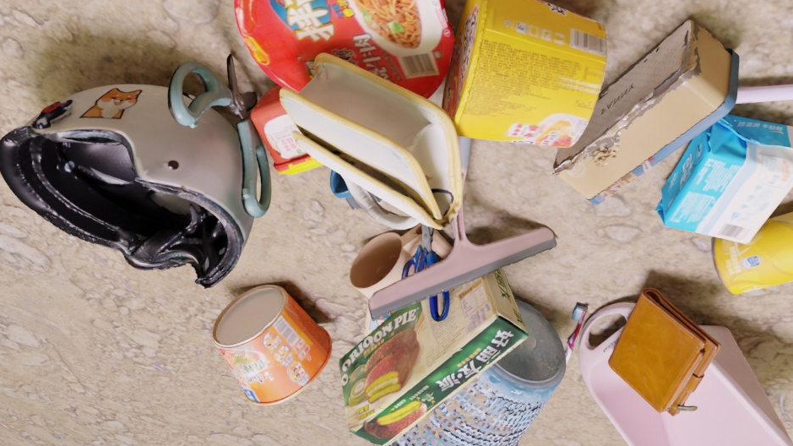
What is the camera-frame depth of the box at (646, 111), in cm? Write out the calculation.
Edge pixels: (568, 185), (731, 49)
True size parallel to the image plane ≈ 18.5 cm
Size in pixels = √((731 - 568)² + (185 - 49)²) = 212 px
Focal length ≈ 770 px
Depth = focal length · true size / size in pixels = 770 · 18.5 / 212 = 67.2 cm
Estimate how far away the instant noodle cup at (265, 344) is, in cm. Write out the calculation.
Edge pixels: (231, 301), (307, 385)
True size parallel to the image plane ≈ 16.1 cm
Size in pixels = √((307 - 231)² + (385 - 301)²) = 113 px
Depth = focal length · true size / size in pixels = 770 · 16.1 / 113 = 109.7 cm
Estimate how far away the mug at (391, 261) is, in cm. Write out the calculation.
Edge pixels: (352, 286), (445, 237)
True size parallel to the image plane ≈ 13.1 cm
Size in pixels = √((445 - 352)² + (286 - 237)²) = 105 px
Depth = focal length · true size / size in pixels = 770 · 13.1 / 105 = 96.1 cm
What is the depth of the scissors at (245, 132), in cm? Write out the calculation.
Edge pixels: (194, 62), (249, 215)
True size parallel to the image plane ≈ 15.8 cm
Size in pixels = √((249 - 194)² + (215 - 62)²) = 163 px
Depth = focal length · true size / size in pixels = 770 · 15.8 / 163 = 74.6 cm
